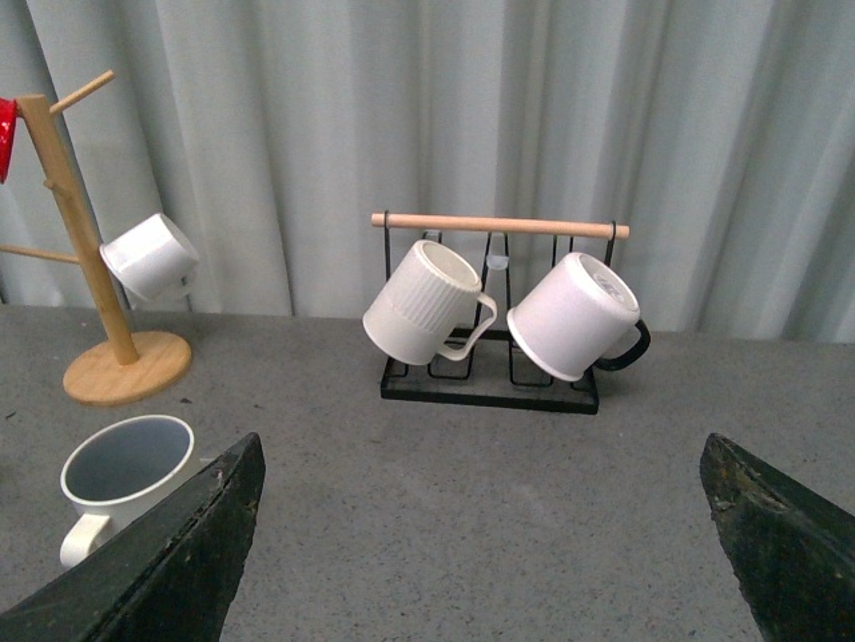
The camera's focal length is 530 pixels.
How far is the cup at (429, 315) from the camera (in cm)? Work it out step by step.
Physical size ≈ 11.5 cm
Edge pixels: (398, 360), (467, 263)
Size in the image = √((467 - 398)² + (360 - 263)²) = 119 px
Depth = focal length × physical size / size in the image = 530 × 11.5 / 119 = 51.2 cm
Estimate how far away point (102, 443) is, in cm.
37.4
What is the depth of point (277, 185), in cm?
63.7
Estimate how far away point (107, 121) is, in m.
0.58
